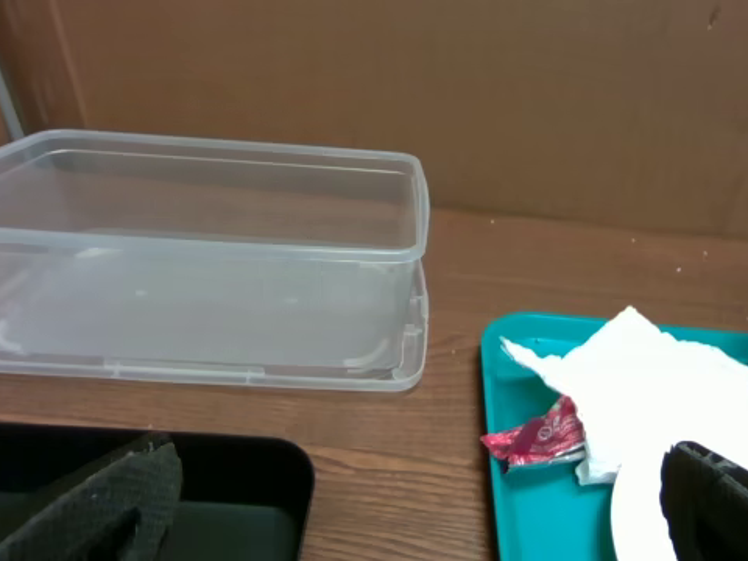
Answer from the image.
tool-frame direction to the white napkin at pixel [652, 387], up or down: down
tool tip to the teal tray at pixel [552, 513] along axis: 11.7 centimetres
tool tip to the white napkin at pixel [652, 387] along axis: 19.8 centimetres
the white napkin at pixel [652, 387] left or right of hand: right
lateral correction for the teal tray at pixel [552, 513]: right
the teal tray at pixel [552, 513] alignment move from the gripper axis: 6.8 centimetres right; 15.7 centimetres down
